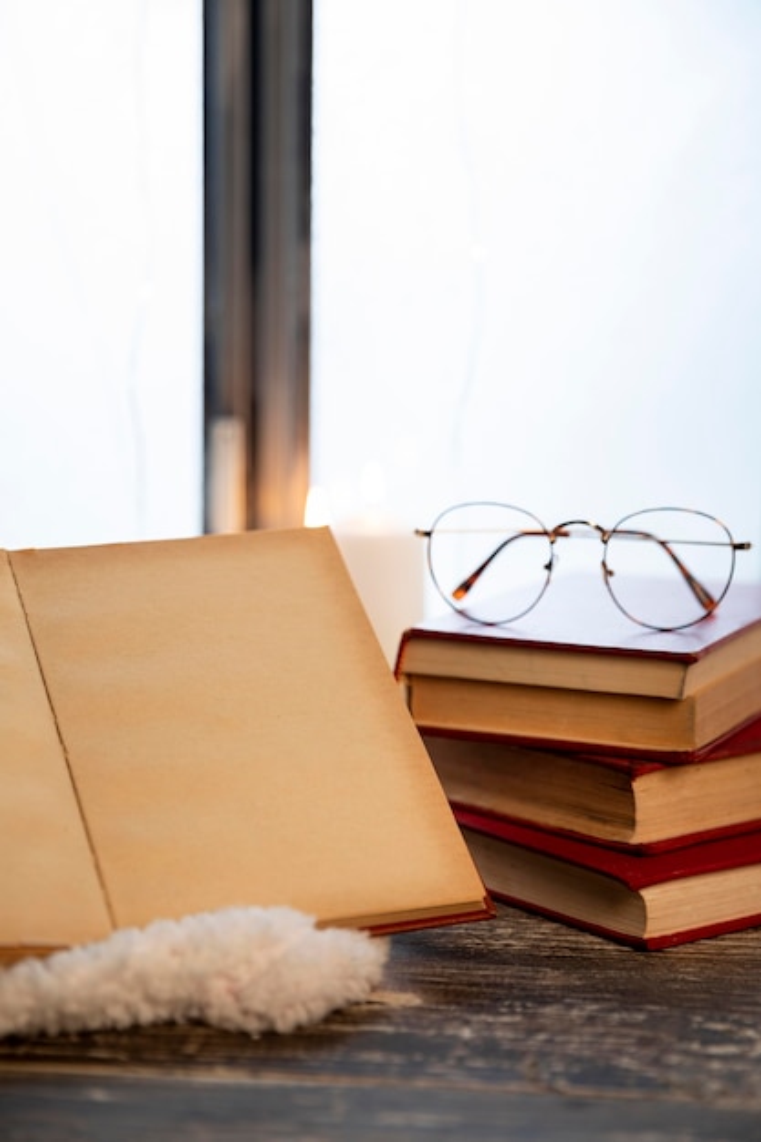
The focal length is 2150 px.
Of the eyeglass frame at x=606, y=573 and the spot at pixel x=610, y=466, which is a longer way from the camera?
The spot at pixel x=610, y=466, by depth.
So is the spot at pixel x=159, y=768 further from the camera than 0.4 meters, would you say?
yes
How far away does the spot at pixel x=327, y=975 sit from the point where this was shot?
Depth: 63.6 centimeters.
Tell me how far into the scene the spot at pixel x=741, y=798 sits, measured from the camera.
Somewhere near 73.8 centimeters.
